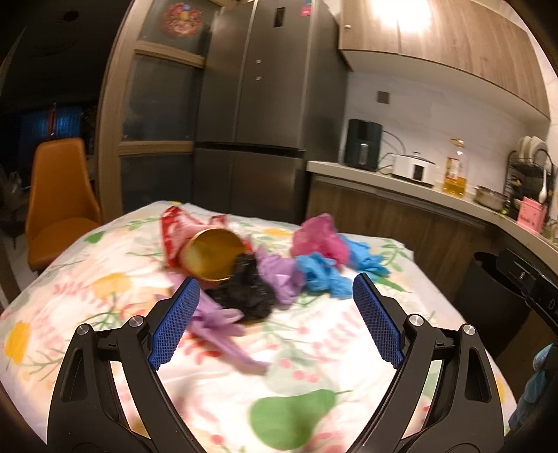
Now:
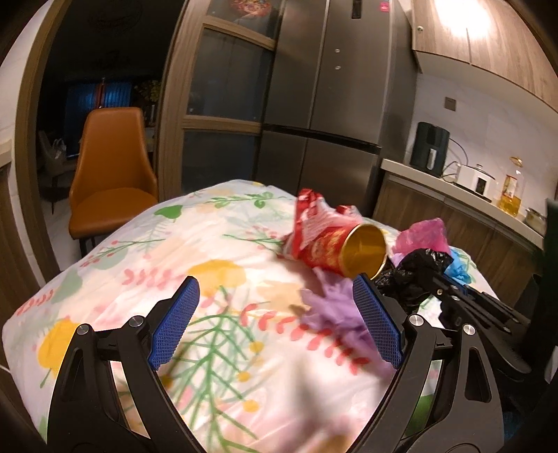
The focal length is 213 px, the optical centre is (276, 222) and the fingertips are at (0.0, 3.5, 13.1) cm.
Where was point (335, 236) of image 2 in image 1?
[186, 244]
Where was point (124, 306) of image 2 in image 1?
[51, 308]
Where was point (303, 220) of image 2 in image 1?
[170, 233]
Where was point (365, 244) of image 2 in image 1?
[214, 248]
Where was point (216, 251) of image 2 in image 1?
[117, 266]
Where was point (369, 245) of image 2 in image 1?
[219, 248]
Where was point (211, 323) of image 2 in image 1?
[101, 318]
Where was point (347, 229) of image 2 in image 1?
[193, 237]
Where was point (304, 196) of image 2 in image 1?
[168, 212]
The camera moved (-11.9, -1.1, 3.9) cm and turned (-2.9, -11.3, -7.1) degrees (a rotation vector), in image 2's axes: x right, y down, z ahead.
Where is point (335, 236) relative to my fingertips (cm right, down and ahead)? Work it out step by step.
Same point in image 1: (186, 244)
Lens distortion: too large to triangulate
Depth ≈ 20.7 cm
Right of the camera ≈ 5.8 cm
Down from the camera ≈ 1.5 cm
Offset = (right, down, depth) - fingertips = (5.8, 1.5, 20.7) - (0.0, 3.5, 13.1) = (5.8, -2.0, 7.6) cm
Between the fingers? no
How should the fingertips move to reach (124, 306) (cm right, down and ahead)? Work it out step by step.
Same point in image 1: (51, 308)
Lens distortion: too large to triangulate
Depth ≈ 14.2 cm
Right of the camera ≈ -13.5 cm
Down from the camera ≈ 7.5 cm
Offset = (right, down, depth) - fingertips = (-13.5, 7.5, 14.2) - (0.0, 3.5, 13.1) = (-13.5, 4.0, 1.1) cm
Between the fingers? no
